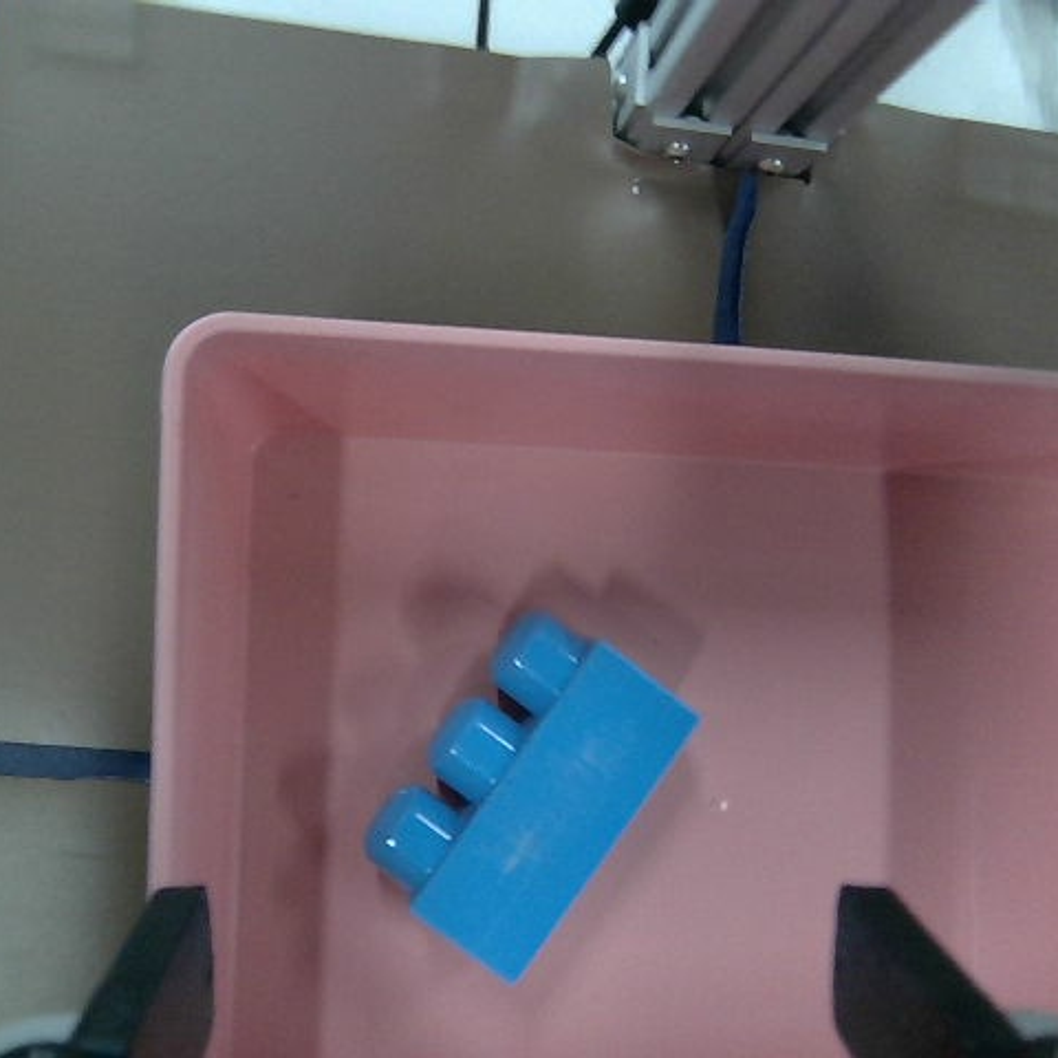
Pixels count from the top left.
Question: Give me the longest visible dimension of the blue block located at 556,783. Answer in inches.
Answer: approximately 3.7 inches

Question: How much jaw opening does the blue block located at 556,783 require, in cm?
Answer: approximately 5.9 centimetres

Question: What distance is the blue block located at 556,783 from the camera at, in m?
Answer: approximately 0.293 metres

